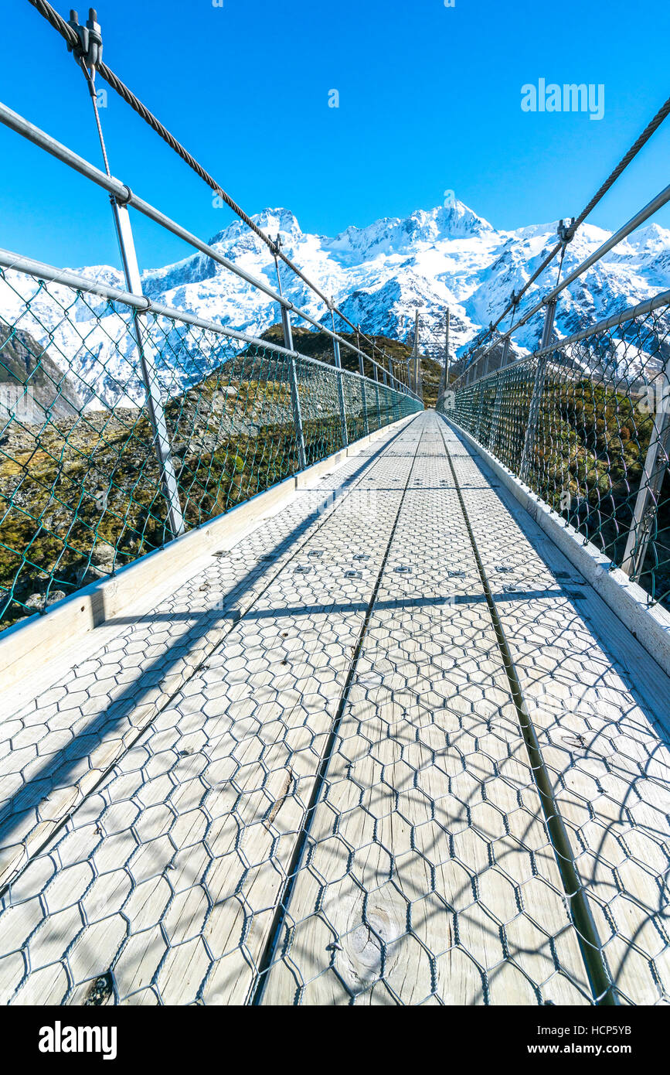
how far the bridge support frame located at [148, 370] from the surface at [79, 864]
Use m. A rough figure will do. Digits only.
1.41
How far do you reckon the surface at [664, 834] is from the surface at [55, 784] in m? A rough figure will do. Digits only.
1.13
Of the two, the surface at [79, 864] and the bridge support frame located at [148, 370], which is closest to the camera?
surface at [79, 864]
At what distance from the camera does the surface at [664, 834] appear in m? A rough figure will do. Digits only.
0.93
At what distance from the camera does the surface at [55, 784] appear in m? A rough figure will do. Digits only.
1.04
